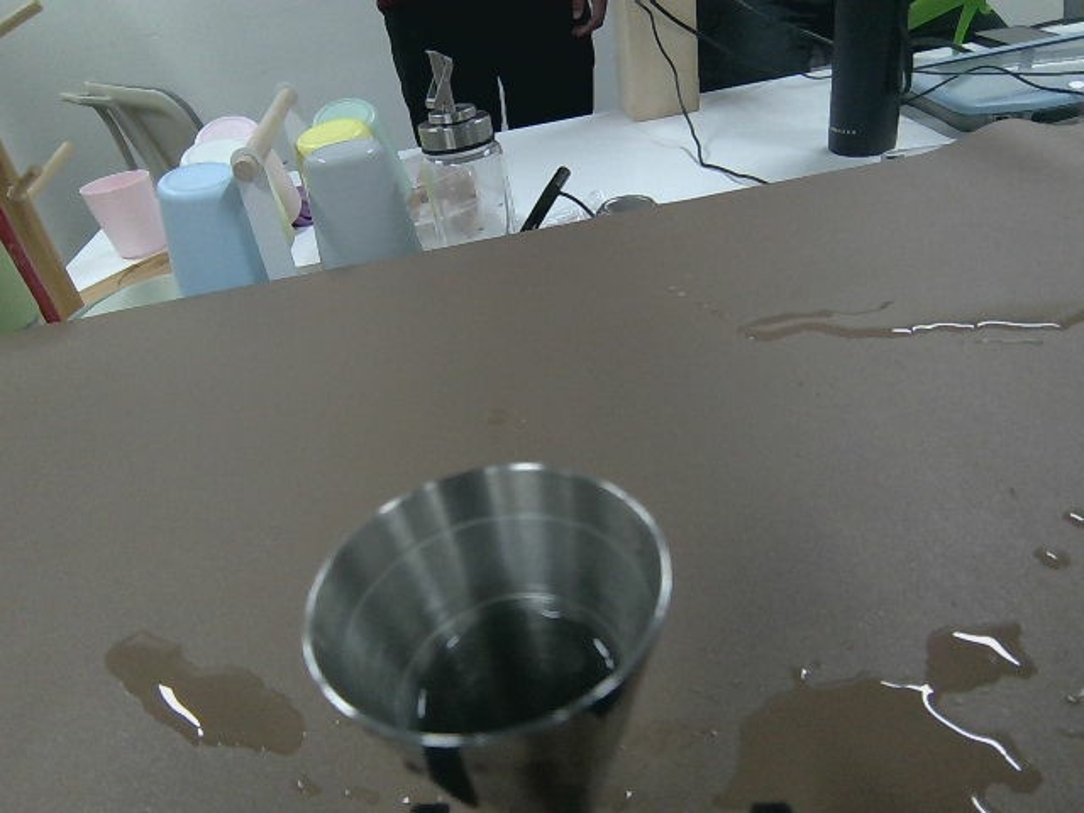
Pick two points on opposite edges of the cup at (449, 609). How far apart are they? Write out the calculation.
Real size ~ 4.5 cm
Edges: (326, 563), (635, 679)
Apparent size = sqrt((635 - 326)**2 + (679 - 563)**2) = 330 px
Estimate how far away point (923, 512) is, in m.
0.261
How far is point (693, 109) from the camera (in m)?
1.094
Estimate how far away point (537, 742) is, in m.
0.098
